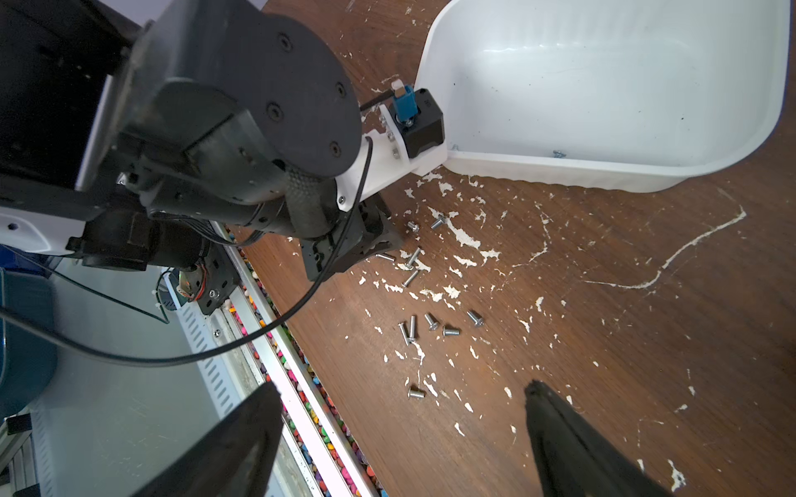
move to the white storage box @ [642, 87] in tool frame (millimetres; positive means right and up and forward): (217, 92, 222)
